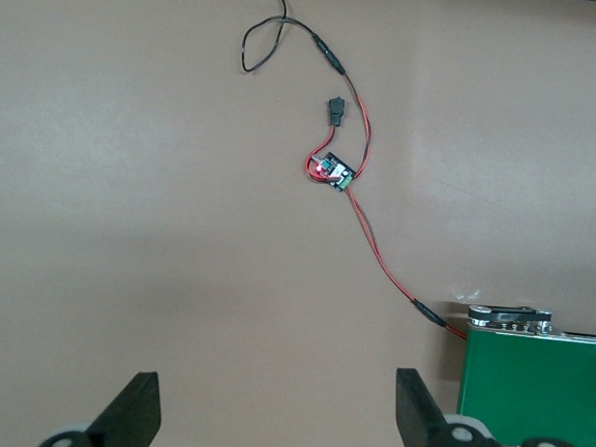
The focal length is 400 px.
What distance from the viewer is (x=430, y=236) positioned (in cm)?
57.2

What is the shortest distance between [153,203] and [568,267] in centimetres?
60.6

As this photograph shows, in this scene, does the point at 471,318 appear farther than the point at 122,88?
No

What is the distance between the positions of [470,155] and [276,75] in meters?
0.30

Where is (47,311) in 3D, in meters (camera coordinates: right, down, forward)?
(-0.373, 0.132, 0.597)

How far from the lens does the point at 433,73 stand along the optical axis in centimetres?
55.7

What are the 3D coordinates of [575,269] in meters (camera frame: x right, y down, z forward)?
(0.402, 0.066, 0.566)

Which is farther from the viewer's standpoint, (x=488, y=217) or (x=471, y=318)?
(x=488, y=217)

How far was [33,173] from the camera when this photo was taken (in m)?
0.58

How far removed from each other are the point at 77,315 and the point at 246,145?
35.6 centimetres

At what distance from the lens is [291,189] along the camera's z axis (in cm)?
57.4

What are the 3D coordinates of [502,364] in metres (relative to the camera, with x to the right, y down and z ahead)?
(0.267, 0.184, 0.513)

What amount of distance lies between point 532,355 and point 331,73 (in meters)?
0.46

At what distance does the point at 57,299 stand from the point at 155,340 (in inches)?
6.22

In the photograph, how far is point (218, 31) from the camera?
1.845ft

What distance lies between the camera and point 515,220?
0.57 meters

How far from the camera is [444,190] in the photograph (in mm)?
567

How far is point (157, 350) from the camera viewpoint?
0.59 meters

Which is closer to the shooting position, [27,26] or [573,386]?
[573,386]

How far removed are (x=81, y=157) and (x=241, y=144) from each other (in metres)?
0.23

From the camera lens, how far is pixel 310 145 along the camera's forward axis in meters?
0.57
